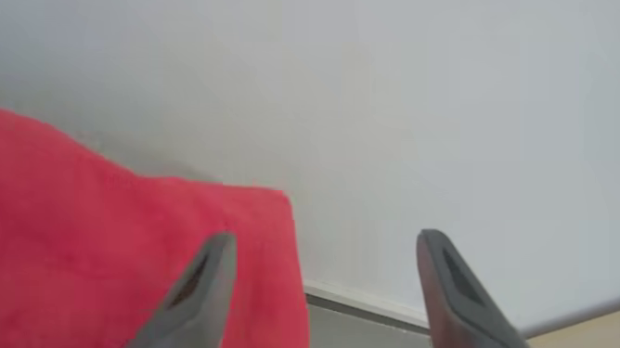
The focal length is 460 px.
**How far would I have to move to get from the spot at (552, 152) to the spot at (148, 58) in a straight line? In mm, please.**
381mm.

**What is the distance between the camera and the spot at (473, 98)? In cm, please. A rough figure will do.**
40cm.

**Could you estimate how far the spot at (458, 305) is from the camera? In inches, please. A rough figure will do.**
3in.

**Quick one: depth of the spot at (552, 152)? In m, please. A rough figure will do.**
0.45m.

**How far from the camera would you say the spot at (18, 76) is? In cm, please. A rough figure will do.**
37cm.

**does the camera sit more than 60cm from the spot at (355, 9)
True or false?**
False.

